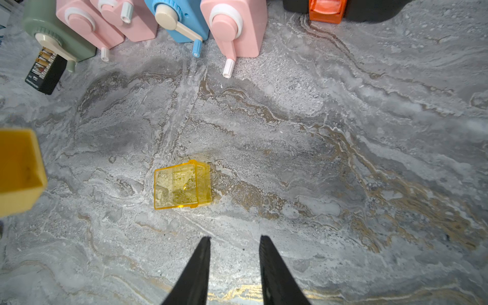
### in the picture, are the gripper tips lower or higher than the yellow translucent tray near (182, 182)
lower

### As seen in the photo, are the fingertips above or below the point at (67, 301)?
above

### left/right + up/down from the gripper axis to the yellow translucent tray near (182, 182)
left by 73 millimetres; down by 48 millimetres

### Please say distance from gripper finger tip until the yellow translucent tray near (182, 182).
about 147 millimetres

